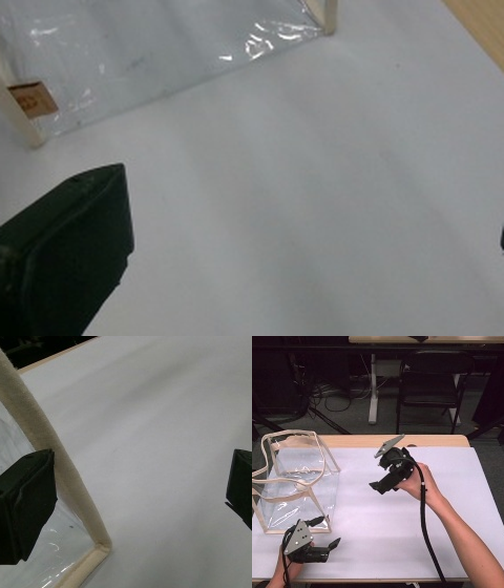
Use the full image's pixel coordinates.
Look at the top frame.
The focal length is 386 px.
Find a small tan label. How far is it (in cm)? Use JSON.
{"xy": [32, 101], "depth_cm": 23.0}
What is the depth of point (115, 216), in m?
0.078
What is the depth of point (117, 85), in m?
0.289
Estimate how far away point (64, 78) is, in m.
0.287
